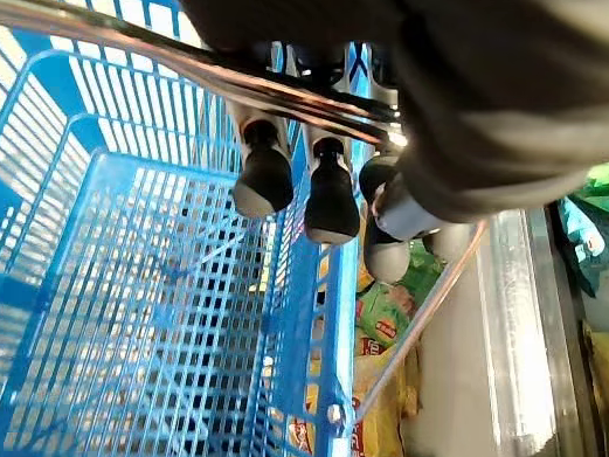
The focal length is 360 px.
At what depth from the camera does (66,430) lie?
329 mm

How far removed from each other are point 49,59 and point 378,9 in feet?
1.10

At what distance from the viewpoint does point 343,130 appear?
114 millimetres

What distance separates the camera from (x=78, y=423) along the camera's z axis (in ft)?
1.08

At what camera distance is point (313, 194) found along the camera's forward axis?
124 mm

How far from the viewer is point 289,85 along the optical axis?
0.10 meters

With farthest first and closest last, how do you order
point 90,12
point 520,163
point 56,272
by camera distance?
point 56,272 > point 90,12 > point 520,163

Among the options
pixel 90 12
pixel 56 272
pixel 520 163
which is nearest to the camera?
pixel 520 163

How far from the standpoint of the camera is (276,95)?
0.343ft

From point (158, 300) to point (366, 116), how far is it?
13.27 inches

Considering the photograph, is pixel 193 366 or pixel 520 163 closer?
pixel 520 163

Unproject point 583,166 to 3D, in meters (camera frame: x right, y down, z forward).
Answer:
(0.049, -0.011, 0.062)

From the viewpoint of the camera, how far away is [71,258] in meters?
0.37

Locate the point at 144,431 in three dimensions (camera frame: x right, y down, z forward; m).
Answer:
(-0.145, 0.186, 0.336)

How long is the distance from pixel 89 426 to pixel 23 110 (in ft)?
0.88

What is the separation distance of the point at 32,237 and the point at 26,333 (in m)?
0.08

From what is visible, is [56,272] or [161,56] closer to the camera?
[161,56]

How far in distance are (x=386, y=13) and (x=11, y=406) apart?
0.42 meters

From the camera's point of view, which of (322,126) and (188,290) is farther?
(188,290)

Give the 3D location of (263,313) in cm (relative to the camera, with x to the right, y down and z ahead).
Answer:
(-4.4, 9.3, 39.5)

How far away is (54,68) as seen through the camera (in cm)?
31.4

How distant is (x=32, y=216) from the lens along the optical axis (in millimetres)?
334

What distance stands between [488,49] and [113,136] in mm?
416
